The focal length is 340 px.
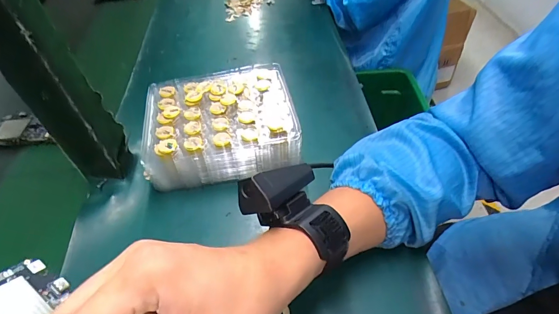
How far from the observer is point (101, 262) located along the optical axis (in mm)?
340

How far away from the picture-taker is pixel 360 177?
294 mm

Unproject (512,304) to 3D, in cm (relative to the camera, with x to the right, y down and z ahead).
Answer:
(28.4, 18.1, 40.9)

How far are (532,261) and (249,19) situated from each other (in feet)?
1.988

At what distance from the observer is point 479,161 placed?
30.1 cm

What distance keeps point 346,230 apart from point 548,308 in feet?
0.984

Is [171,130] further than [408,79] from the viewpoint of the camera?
No

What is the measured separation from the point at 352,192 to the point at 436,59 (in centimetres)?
62.4

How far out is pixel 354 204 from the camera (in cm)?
28.2

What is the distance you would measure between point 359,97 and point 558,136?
26.3 cm

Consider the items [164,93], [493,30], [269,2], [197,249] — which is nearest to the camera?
[197,249]

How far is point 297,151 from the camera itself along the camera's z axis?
377mm

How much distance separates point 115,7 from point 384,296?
794mm

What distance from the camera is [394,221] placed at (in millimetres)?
289

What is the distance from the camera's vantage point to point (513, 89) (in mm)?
278

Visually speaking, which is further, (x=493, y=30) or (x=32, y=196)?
(x=493, y=30)

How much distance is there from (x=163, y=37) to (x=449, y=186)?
54.9 cm

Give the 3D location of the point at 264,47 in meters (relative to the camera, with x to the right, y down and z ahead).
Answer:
(-0.027, -0.198, 0.607)

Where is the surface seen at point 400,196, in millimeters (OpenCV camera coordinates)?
(99, 32, 275)

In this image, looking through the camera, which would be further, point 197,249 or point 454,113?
point 454,113

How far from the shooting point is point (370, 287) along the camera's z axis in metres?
0.303

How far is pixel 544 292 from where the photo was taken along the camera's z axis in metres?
0.380

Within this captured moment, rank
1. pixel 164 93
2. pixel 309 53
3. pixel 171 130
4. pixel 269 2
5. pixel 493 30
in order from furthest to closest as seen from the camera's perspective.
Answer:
pixel 493 30, pixel 269 2, pixel 309 53, pixel 164 93, pixel 171 130
